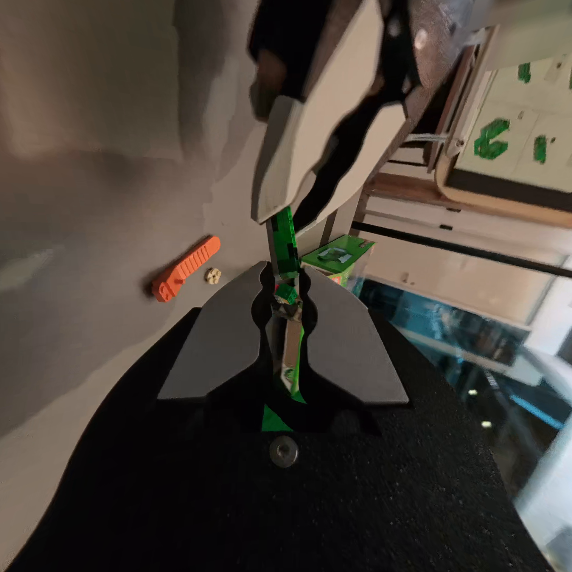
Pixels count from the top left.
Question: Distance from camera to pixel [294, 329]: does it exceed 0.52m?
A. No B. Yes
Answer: A.

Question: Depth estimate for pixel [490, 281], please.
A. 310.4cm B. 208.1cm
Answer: A.

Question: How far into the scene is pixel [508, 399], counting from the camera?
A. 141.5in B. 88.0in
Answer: A.

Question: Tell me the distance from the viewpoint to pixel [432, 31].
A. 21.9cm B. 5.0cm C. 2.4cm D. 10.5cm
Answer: D.

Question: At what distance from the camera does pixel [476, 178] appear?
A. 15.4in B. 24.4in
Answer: A.

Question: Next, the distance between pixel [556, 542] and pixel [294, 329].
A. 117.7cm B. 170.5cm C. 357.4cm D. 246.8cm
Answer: C.

